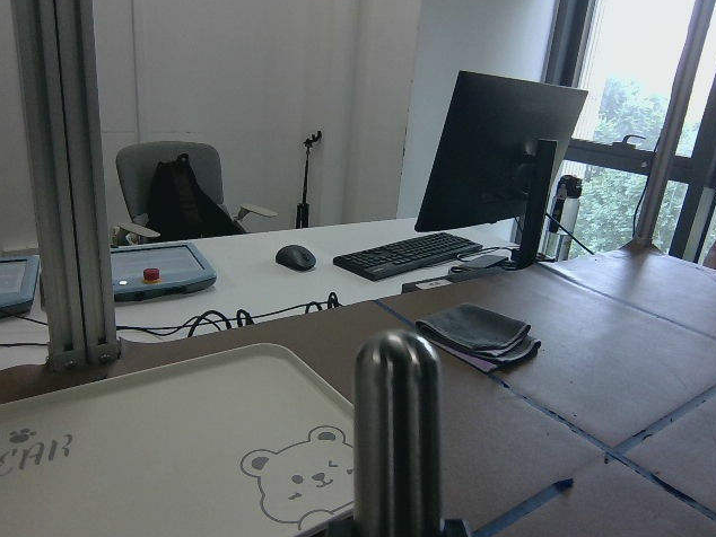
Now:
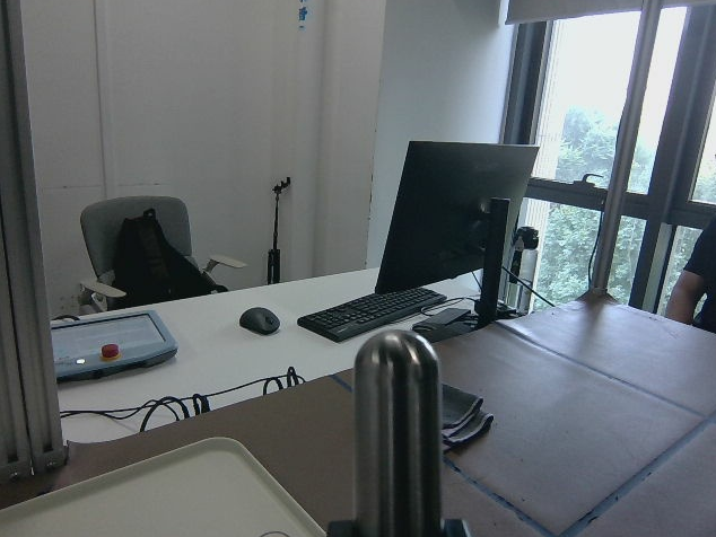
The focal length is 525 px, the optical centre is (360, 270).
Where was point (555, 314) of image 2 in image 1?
[597, 260]
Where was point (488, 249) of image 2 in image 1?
[532, 194]
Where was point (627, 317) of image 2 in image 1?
[672, 267]
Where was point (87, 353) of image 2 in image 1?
[129, 276]
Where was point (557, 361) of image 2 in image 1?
[602, 300]
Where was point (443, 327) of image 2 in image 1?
[481, 269]
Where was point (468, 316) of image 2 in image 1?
[505, 262]
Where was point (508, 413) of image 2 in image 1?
[555, 342]
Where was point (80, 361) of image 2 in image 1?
[123, 282]
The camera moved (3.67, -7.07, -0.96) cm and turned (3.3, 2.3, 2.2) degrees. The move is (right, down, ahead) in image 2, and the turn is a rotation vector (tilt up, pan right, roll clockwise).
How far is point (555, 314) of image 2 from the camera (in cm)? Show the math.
In image 1: (597, 260)
Lens distortion: small
Corrected for the turn = (597, 260) rotated by (-3.3, -2.3, -2.2) degrees = (572, 282)
Shift in y = 282 - 314 = -32 px
Pixels from centre = 282 - 270 = 12 px
Depth = (focal length * move down - pixels from centre * move ahead) / shift = (525 * (-7.07) - 12 * (-0.96)) / (-32) = (-3711.75 - (-11.52)) / (-32) = -3700.23 / (-32) = 115.6 cm
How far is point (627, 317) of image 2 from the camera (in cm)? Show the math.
In image 1: (672, 267)
Lens distortion: small
Corrected for the turn = (672, 267) rotated by (-3.3, -2.3, -2.2) degrees = (645, 286)
Shift in y = 286 - 317 = -31 px
Pixels from centre = 286 - 270 = 16 px
Depth = (focal length * move down - pixels from centre * move ahead) / shift = (525 * (-7.07) - 16 * (-0.96)) / (-31) = (-3711.75 - (-15.36)) / (-31) = -3696.39 / (-31) = 119.2 cm
